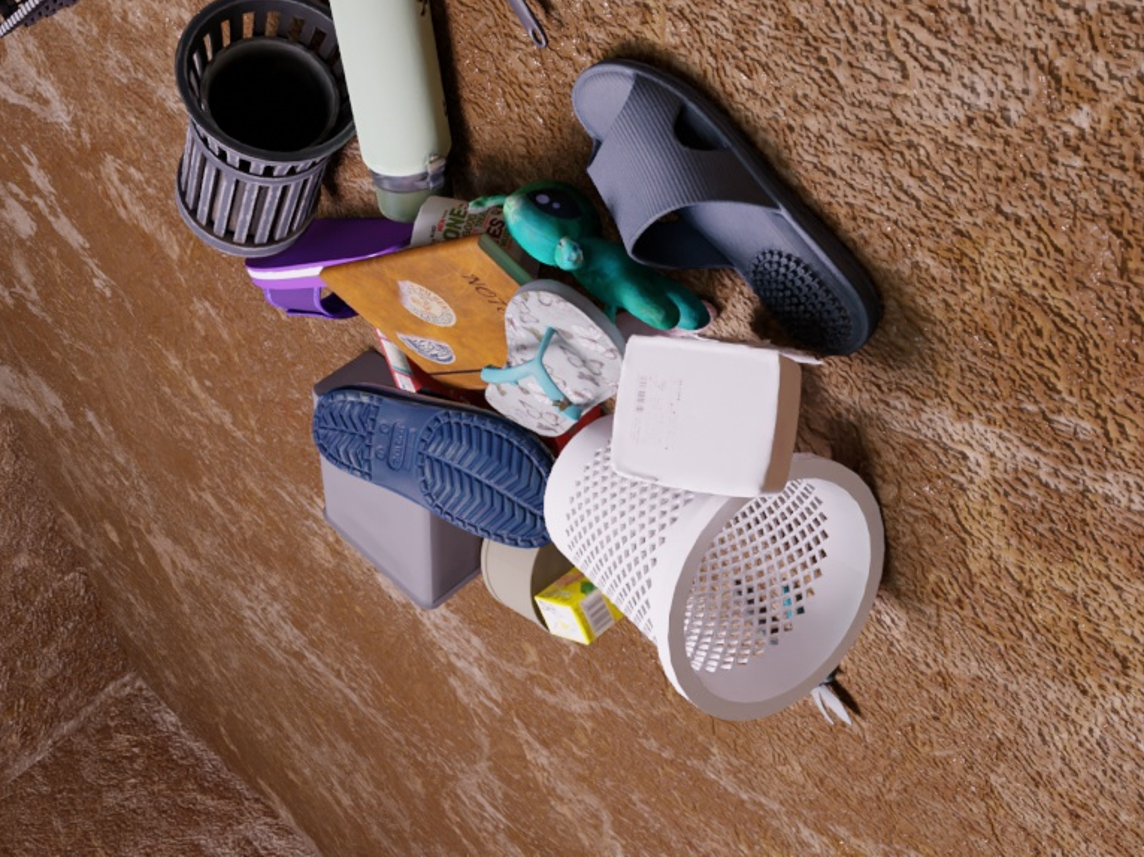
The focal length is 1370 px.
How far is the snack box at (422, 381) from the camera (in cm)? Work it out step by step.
Opposite edges: (377, 338), (604, 414)
Real span ≈ 21.8 cm
Span in the image = √((604 - 377)² + (414 - 338)²) = 239 px
Depth = focal length · real span / span in the image = 1370 · 21.8 / 239 = 125.0 cm
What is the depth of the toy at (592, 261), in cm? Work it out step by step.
Opposite edges: (514, 191), (695, 329)
Real span ≈ 16.1 cm
Span in the image = √((695 - 514)² + (329 - 191)²) = 228 px
Depth = focal length · real span / span in the image = 1370 · 16.1 / 228 = 96.7 cm
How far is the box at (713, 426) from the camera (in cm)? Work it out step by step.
Opposite edges: (615, 402), (797, 430)
Real span ≈ 12.2 cm
Span in the image = √((797 - 615)² + (430 - 402)²) = 184 px
Depth = focal length · real span / span in the image = 1370 · 12.2 / 184 = 90.8 cm
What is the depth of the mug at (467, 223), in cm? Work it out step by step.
Opposite edges: (412, 226), (536, 269)
Real span ≈ 10.7 cm
Span in the image = √((536 - 412)² + (269 - 226)²) = 131 px
Depth = focal length · real span / span in the image = 1370 · 10.7 / 131 = 111.9 cm
